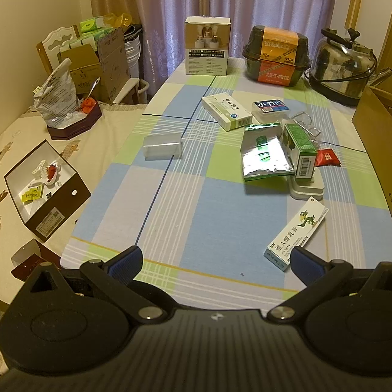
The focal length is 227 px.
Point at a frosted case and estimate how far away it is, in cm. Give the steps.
Location: (162, 145)
Endpoints: (142, 147), (181, 144)
Apparent span = √((181 - 142)² + (147 - 144)²) = 39 px
Real span ≈ 7.4 cm
Depth = focal length × real span / apparent span = 227 × 7.4 / 39 = 43.1 cm
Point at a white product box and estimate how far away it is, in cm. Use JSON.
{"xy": [208, 45], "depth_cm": 57.0}
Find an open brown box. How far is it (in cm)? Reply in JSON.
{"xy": [44, 191], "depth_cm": 69.0}
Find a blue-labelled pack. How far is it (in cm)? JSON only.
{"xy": [270, 109], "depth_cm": 49.8}
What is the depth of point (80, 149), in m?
0.829
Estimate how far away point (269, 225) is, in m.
0.346
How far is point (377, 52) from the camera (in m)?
0.617
